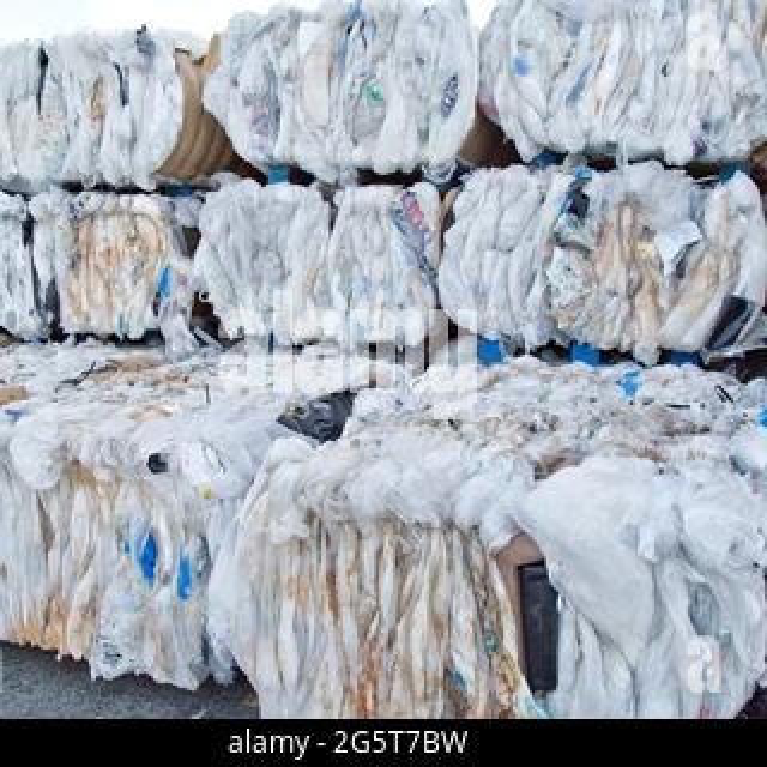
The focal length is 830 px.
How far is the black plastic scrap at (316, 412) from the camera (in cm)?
201.4
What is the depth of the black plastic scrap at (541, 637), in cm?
132.9
